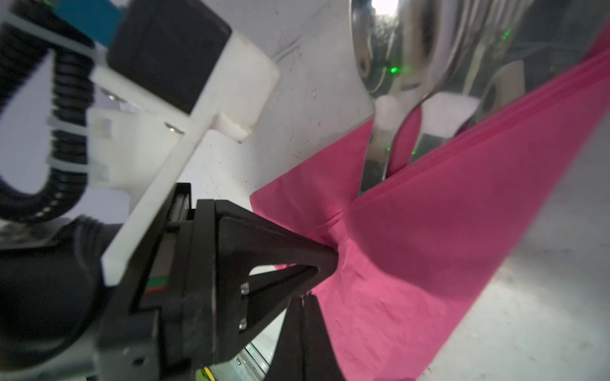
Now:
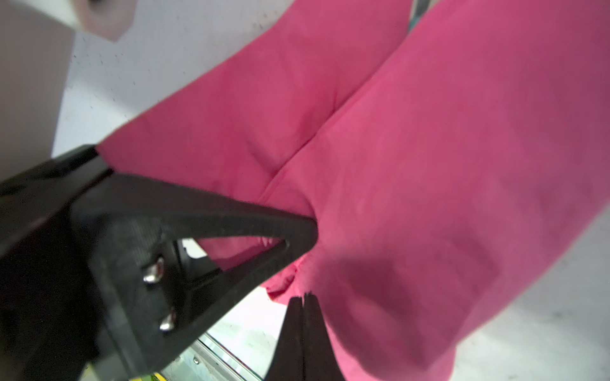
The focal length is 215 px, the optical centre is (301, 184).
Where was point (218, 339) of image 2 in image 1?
[259, 350]
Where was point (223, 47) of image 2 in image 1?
[275, 160]
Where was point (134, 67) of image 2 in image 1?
[220, 154]
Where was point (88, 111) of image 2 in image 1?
[186, 168]
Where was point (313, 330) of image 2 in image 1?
on the gripper
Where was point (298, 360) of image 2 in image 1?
on the gripper
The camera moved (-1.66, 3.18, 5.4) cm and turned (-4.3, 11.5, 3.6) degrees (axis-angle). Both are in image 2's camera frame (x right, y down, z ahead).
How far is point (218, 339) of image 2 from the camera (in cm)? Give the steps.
In image 1: (259, 350)
Lens distortion: small, but non-square pixels can throw off triangulation
Estimated depth ≈ 22.3 cm
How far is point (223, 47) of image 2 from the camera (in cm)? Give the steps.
In image 1: (275, 160)
Lens distortion: small, but non-square pixels can throw off triangulation
Estimated depth ≈ 9.7 cm
